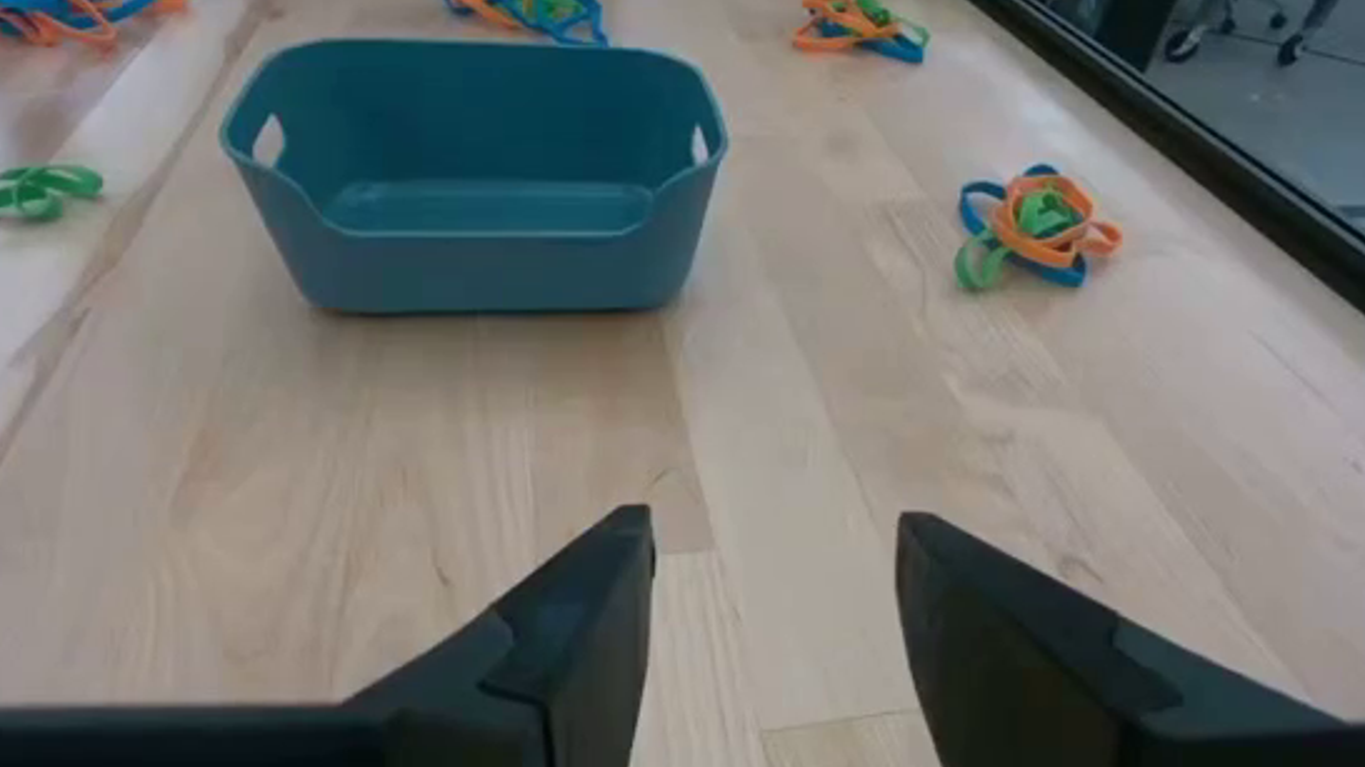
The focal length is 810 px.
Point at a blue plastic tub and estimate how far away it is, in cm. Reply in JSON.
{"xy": [488, 181], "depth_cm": 33.5}
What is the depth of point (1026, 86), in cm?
50.1
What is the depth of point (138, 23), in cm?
44.0
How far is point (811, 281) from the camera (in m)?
0.32
